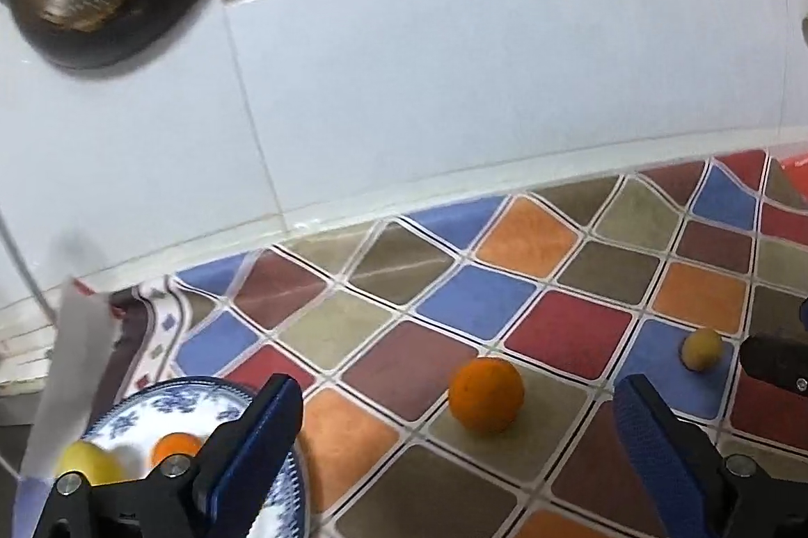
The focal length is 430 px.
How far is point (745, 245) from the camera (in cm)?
32.2
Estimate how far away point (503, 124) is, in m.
0.351
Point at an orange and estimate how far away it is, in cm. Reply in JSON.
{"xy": [487, 386], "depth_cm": 20.8}
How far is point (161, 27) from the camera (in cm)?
22.9
